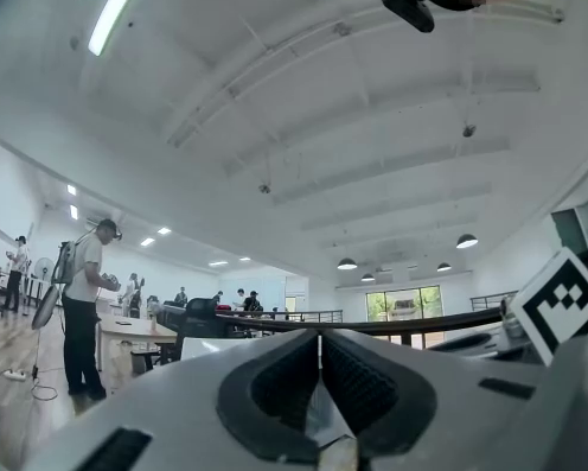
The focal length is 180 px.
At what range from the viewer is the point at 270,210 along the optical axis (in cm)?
448.8

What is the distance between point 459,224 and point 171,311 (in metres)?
6.836

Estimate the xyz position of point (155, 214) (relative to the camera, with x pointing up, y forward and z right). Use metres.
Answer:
(0.317, 2.359, -2.064)

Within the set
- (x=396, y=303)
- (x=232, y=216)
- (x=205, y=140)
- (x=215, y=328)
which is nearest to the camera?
(x=215, y=328)

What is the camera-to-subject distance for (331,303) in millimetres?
5922

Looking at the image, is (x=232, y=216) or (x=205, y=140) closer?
(x=205, y=140)

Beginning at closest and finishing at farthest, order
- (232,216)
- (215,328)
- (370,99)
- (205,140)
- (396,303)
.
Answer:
1. (215,328)
2. (370,99)
3. (205,140)
4. (232,216)
5. (396,303)

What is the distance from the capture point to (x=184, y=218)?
2.747 m

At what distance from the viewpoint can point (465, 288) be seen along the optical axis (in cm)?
464.4

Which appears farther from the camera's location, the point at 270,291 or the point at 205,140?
the point at 270,291

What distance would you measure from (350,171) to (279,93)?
78.30 inches

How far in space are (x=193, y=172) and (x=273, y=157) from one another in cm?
143.0

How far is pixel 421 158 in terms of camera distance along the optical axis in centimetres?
271.4

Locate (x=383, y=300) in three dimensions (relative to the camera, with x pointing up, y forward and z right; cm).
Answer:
(-233.0, 560.5, 312.6)

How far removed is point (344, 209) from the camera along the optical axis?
14.795 feet

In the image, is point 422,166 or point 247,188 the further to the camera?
point 247,188

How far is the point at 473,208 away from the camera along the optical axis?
3453mm

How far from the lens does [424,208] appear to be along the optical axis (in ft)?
12.605

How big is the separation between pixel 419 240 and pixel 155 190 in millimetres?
6904

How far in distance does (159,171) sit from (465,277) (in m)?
9.082

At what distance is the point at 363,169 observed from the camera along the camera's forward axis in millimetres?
3279

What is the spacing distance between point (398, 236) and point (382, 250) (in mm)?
1301

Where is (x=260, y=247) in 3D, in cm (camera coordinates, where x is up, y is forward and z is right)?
(-27.2, 410.4, -77.9)
